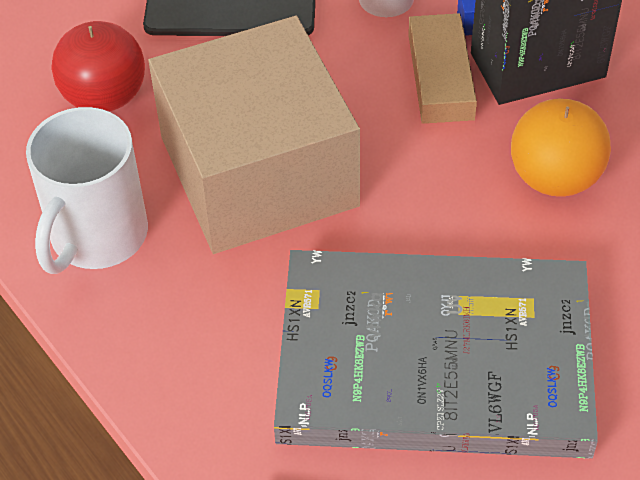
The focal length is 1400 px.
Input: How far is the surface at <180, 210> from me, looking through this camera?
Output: 1083 millimetres
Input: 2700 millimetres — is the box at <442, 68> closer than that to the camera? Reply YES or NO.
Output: YES
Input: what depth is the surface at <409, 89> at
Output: 1155 millimetres
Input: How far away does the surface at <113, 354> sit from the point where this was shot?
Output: 1005 millimetres
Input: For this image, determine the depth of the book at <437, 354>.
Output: 970 millimetres
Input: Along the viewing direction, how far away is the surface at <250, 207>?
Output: 1030 millimetres
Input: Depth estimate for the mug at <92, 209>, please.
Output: 995 millimetres
